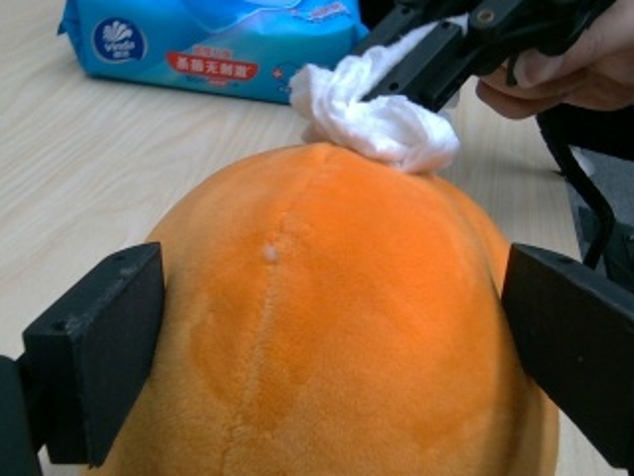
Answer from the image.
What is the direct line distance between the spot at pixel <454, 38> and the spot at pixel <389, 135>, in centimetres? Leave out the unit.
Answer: 3.8
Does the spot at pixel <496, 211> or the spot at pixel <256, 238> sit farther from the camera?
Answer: spot at pixel <496, 211>
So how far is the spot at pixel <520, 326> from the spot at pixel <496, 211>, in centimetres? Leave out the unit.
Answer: 18.9
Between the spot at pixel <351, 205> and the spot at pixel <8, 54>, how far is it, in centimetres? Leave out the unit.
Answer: 33.9
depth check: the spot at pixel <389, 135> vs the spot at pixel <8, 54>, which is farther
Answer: spot at pixel <8, 54>
